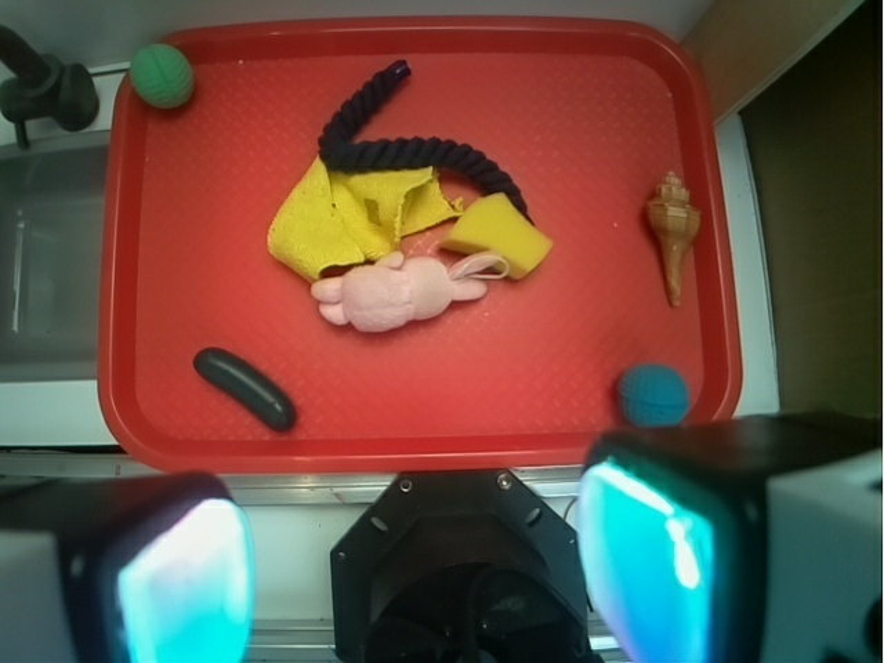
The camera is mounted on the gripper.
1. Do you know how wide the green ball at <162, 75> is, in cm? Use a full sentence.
Width-wise, the green ball at <162, 75> comes in at 4.1 centimetres.
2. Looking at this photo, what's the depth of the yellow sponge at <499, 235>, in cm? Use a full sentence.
The z-distance from the camera to the yellow sponge at <499, 235> is 26.7 centimetres.
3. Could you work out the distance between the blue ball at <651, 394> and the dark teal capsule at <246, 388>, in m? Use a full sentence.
The real-world distance between the blue ball at <651, 394> and the dark teal capsule at <246, 388> is approximately 0.238 metres.
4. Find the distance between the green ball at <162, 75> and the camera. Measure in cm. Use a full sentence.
The depth of the green ball at <162, 75> is 27.7 centimetres.
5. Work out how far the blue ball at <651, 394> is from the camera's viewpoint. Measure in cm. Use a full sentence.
The blue ball at <651, 394> is at a depth of 25.9 centimetres.
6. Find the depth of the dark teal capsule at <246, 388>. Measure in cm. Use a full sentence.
Along the camera's viewing axis, the dark teal capsule at <246, 388> is 27.2 centimetres out.
